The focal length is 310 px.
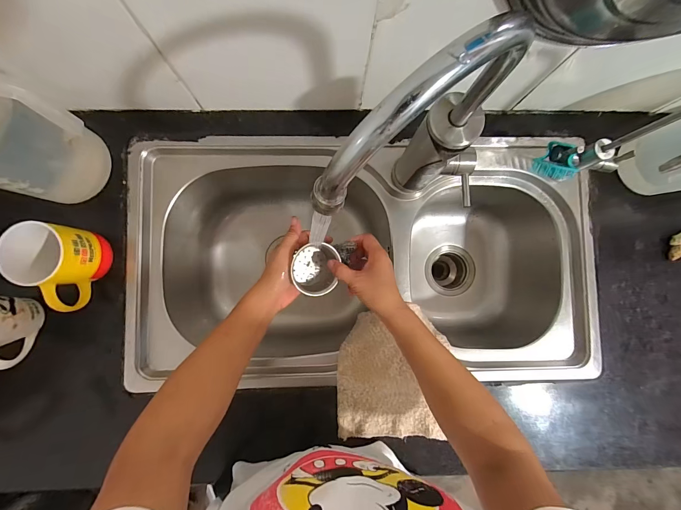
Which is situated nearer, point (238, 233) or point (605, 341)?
point (605, 341)

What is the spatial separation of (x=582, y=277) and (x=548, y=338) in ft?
0.396

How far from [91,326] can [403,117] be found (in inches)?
32.80

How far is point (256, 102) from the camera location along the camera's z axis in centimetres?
48.0

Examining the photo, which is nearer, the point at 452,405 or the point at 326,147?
the point at 452,405

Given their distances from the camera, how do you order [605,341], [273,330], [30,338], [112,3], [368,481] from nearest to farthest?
[368,481], [112,3], [30,338], [605,341], [273,330]

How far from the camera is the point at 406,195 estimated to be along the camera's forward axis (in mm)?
512

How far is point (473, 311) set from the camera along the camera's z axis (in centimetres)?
68.3

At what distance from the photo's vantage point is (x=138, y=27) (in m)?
0.337

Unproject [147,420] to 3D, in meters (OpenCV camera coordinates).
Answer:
(-0.181, 0.156, 0.294)

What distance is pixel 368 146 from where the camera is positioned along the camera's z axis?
0.553ft

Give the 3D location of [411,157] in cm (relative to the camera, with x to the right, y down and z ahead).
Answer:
(9.1, -12.5, 40.1)

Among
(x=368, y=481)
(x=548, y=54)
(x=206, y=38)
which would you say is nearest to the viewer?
(x=368, y=481)

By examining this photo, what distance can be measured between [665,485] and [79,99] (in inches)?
91.11

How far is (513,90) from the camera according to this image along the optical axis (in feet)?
1.536

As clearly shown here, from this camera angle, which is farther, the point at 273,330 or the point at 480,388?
the point at 273,330

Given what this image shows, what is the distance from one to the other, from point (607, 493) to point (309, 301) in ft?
5.364

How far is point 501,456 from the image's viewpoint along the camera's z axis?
13.17 inches

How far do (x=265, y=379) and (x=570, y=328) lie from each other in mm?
505

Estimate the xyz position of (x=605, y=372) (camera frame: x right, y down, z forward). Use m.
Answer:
(0.427, 0.189, 0.506)

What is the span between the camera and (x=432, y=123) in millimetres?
315

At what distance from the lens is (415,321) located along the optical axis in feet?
1.318

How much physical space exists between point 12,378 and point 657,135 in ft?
3.819
